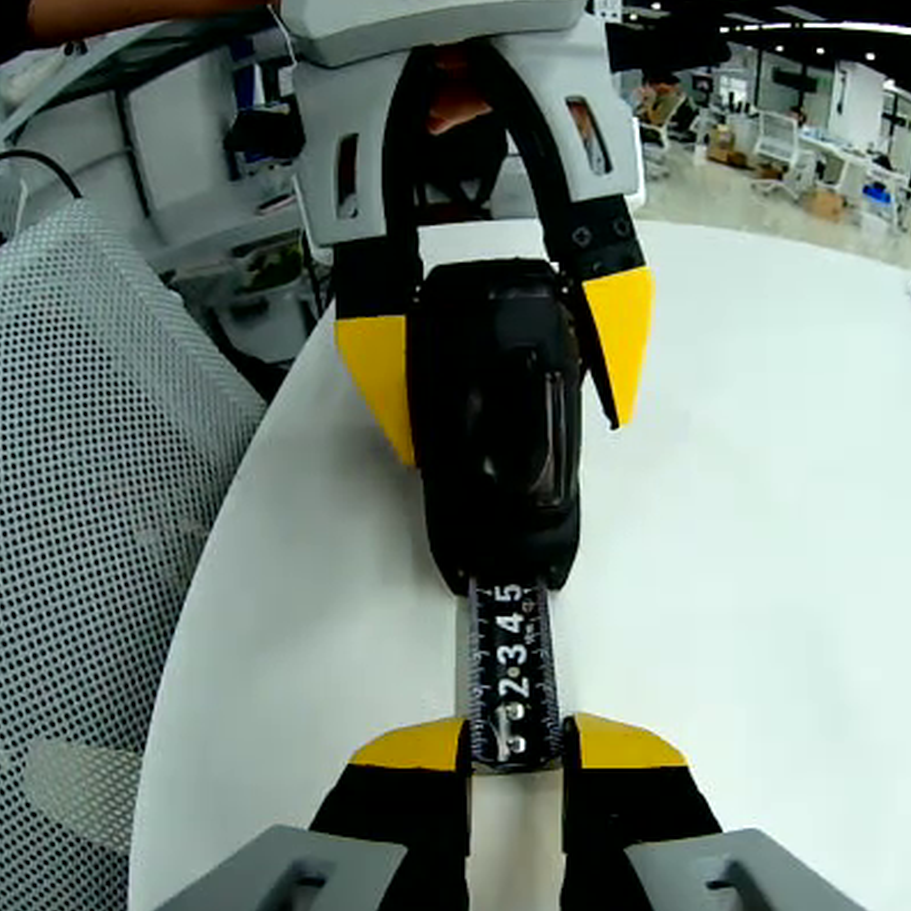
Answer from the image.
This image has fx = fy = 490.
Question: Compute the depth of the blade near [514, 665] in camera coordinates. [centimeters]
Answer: 12.8

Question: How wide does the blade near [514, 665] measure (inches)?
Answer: 0.9

